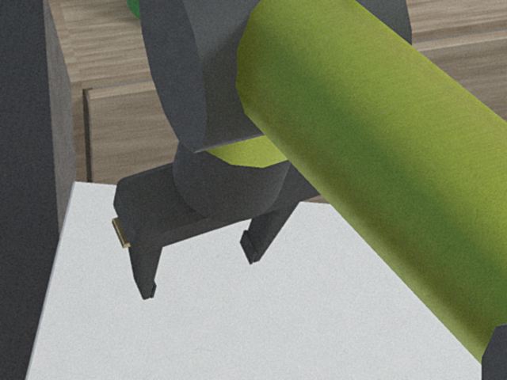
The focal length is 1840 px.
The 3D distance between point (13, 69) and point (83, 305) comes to 1633 millimetres.
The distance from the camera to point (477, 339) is 613 millimetres.
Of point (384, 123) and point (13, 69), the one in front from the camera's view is point (384, 123).
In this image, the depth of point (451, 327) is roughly 640 millimetres.
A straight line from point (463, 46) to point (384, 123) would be 1071 millimetres long.
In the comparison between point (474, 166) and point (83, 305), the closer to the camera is point (474, 166).
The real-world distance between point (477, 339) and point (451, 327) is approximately 28 millimetres.
